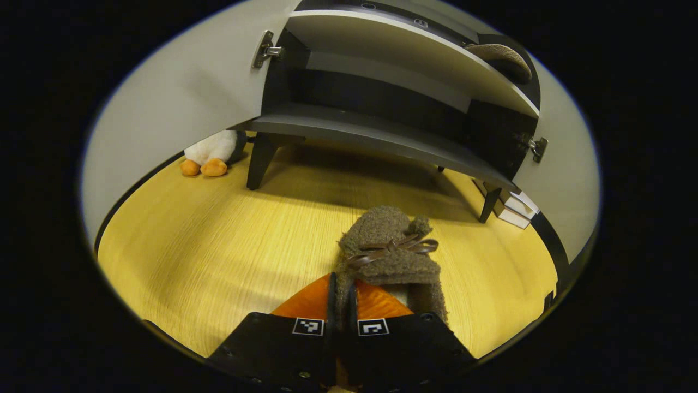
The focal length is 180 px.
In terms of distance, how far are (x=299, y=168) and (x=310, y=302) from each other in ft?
0.940

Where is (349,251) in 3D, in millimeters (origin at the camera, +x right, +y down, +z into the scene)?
(2, 51, 142)

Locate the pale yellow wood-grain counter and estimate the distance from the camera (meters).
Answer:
[218,240], 0.165 meters

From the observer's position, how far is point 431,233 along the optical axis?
0.823ft

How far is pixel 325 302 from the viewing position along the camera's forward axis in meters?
0.094

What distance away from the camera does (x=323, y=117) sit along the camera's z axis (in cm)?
24.2

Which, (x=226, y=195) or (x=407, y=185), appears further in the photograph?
(x=407, y=185)

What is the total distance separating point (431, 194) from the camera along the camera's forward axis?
0.356 m

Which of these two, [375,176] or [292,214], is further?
[375,176]

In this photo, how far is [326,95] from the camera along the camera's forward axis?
1.198 feet

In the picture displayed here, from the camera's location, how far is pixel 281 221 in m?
0.218

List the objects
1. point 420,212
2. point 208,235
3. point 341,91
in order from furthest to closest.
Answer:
1. point 341,91
2. point 420,212
3. point 208,235

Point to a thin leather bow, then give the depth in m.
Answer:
(388, 245), 0.131 m

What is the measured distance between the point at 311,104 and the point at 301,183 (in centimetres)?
22.8

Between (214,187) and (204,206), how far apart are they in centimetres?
5.3

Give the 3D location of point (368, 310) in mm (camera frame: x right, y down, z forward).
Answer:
(13, 77, 85)

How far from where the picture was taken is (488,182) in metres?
0.221

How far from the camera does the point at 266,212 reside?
0.223 meters

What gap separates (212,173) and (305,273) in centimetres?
26.3
